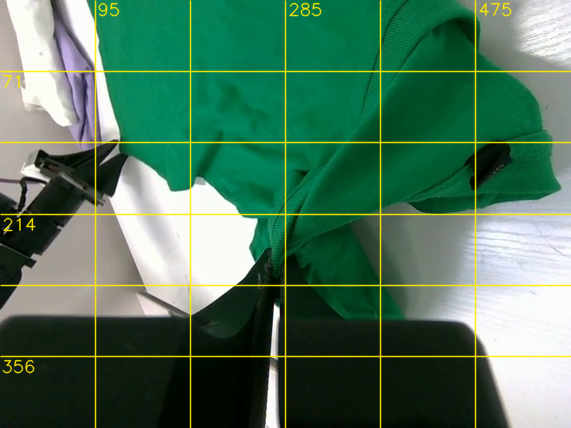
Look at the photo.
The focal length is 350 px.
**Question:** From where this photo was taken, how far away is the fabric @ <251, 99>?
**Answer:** 0.302m

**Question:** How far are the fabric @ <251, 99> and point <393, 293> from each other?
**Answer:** 0.199m

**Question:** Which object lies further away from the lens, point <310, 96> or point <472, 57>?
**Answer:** Point <310, 96>

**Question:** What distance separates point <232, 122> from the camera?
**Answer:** 0.330m

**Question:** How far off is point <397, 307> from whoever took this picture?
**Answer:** 0.266m

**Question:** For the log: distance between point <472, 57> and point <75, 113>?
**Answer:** 0.662m

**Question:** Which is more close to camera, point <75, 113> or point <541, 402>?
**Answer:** Point <541, 402>

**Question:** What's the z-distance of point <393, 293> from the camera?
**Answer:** 0.270m

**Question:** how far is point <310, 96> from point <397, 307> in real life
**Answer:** 0.171m

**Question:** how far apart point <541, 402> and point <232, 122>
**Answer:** 0.315m

